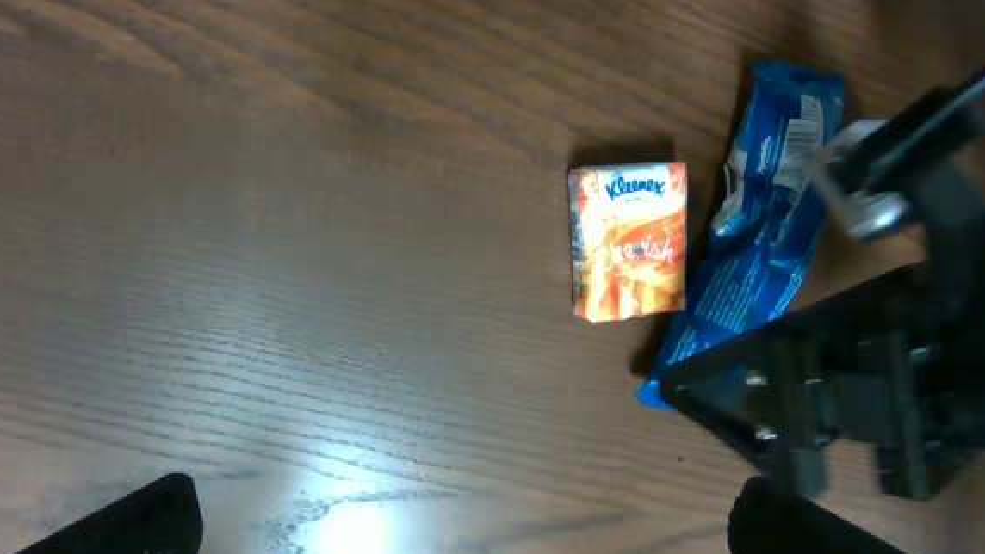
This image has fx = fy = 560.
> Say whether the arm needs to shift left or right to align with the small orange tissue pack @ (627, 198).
right
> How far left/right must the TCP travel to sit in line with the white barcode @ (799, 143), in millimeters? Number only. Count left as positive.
-168
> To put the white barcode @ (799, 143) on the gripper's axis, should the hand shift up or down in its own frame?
up
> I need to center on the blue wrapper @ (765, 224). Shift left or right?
right
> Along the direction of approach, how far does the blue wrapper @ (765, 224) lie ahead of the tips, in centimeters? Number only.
20.2
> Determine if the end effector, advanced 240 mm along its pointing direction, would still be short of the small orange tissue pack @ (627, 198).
No
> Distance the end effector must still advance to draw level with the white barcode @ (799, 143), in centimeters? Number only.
21.2
